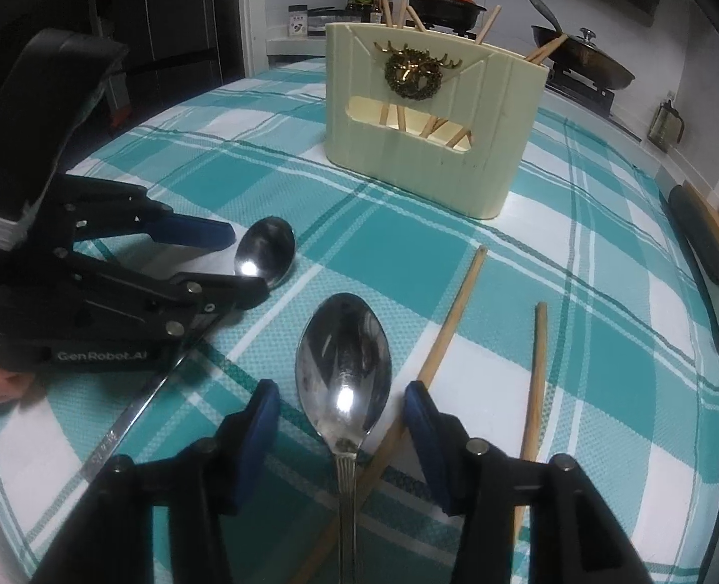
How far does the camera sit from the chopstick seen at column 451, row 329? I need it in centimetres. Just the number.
15.3

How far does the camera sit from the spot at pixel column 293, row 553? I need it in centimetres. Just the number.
8.5

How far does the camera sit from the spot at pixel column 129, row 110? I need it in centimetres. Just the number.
120.2

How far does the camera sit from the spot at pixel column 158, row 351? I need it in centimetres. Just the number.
8.7

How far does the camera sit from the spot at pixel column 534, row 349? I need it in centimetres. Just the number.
15.0

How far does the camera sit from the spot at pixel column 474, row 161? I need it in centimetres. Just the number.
18.3

